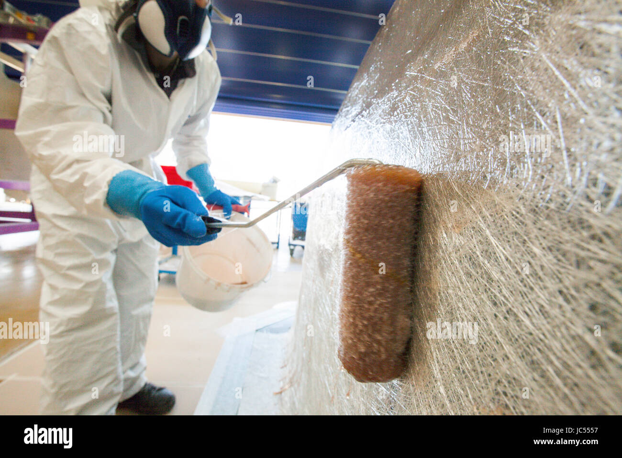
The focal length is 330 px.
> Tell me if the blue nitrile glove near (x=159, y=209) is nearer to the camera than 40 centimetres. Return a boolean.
False
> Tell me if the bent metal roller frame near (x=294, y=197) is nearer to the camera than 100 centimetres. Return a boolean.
True
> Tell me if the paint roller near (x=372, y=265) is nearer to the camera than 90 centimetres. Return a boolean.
True
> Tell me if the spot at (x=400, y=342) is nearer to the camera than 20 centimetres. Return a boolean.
False
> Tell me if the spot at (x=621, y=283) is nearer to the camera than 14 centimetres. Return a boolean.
False
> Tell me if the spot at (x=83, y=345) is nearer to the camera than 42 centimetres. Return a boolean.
False
